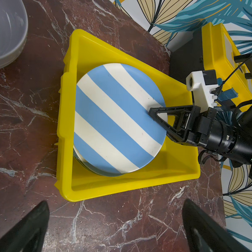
side offset from the gripper to the blue-and-white striped plate at (115, 117):
right: 0.2 cm
side offset from the gripper to the yellow plastic bin at (132, 185):
right: 3.0 cm
fingers to the blue-and-white striped plate at (115, 117) forward along the approach axis:
19.6 cm
remaining stroke from the jaw tips to the yellow plastic bin at (132, 185):
11.1 cm
